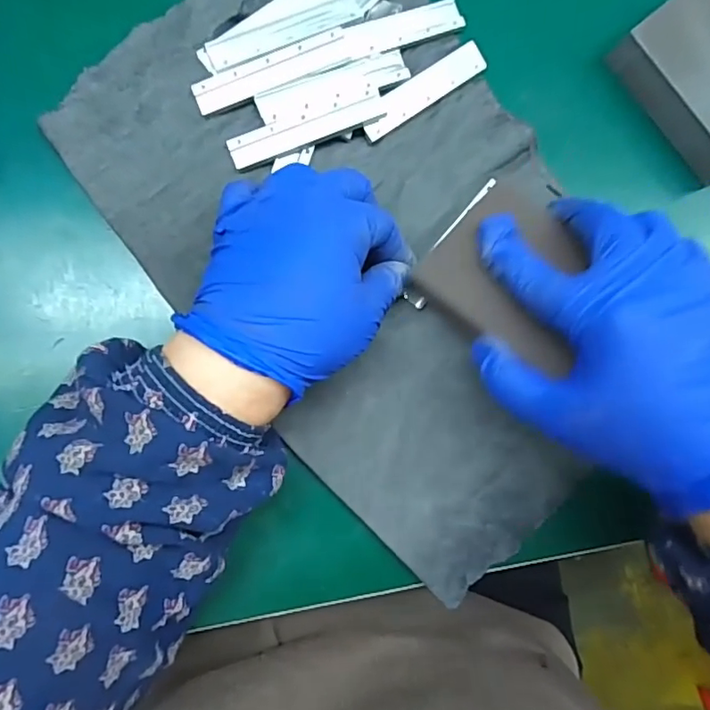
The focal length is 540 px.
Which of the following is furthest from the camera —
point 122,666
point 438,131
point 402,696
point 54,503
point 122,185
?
point 438,131

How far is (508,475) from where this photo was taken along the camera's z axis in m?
0.289

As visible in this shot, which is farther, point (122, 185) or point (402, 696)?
point (122, 185)

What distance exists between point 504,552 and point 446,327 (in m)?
0.123

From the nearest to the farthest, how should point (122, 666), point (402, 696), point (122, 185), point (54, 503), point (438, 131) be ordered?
point (54, 503), point (122, 666), point (402, 696), point (122, 185), point (438, 131)

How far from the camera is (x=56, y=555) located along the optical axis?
0.615ft

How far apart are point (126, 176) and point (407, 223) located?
0.474ft

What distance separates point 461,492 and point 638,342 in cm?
12.4

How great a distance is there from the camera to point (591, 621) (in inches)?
46.46

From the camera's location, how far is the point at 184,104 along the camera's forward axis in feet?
0.905

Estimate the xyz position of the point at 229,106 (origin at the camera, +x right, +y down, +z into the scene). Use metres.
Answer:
(-0.064, -0.128, 0.278)

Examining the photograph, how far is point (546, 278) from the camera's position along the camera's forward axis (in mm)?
232

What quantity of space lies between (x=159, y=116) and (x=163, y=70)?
0.079 ft

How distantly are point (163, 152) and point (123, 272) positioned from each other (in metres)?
0.065

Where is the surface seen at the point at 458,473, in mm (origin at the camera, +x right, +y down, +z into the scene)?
(55, 62, 286)

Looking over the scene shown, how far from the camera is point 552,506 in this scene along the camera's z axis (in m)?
0.289

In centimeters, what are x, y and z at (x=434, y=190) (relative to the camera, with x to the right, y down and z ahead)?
(4.3, -8.9, 29.3)

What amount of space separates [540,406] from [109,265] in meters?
0.212

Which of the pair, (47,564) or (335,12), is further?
(335,12)

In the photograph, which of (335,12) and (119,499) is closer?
(119,499)

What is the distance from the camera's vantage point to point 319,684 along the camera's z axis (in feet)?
0.845

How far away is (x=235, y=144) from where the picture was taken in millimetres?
275

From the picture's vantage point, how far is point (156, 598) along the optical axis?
21.1 centimetres
